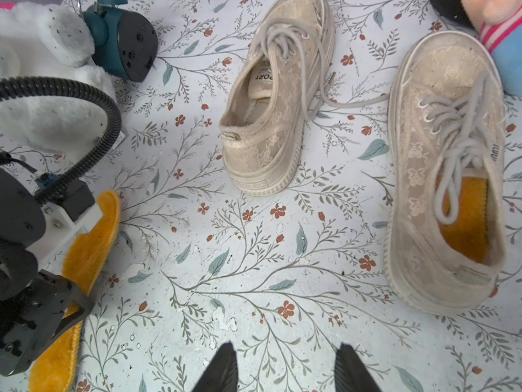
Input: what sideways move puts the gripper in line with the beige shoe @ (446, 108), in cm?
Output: 13.0 centimeters right
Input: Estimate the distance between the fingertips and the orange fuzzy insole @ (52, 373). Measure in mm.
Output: 325 millimeters
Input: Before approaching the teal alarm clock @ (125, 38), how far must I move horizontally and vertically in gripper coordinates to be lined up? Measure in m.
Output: 0.223 meters left, 0.125 meters up
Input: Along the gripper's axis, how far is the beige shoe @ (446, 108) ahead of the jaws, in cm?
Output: 16.6 centimeters
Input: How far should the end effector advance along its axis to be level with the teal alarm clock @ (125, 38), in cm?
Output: 35.5 centimeters
